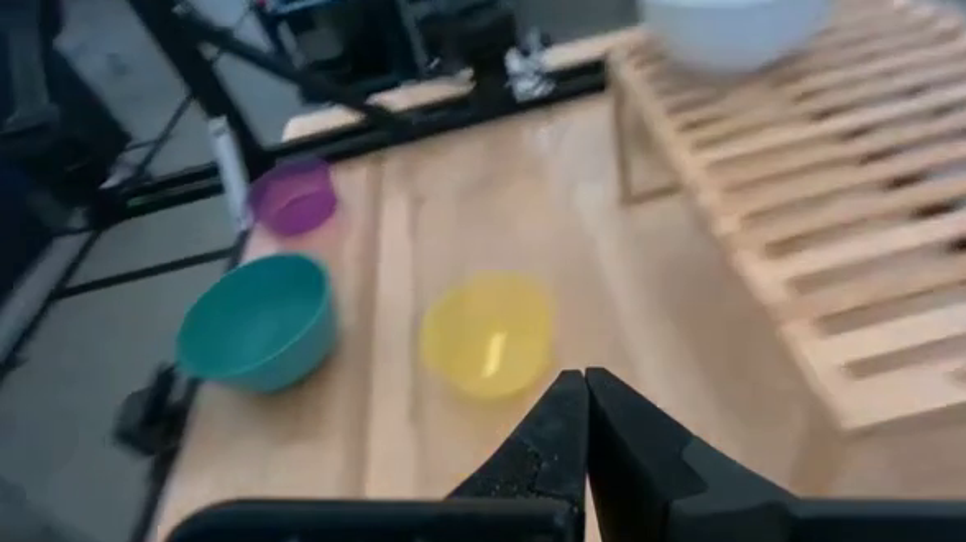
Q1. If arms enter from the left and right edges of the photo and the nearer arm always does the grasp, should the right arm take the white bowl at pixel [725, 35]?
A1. yes

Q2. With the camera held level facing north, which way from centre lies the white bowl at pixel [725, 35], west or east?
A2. east

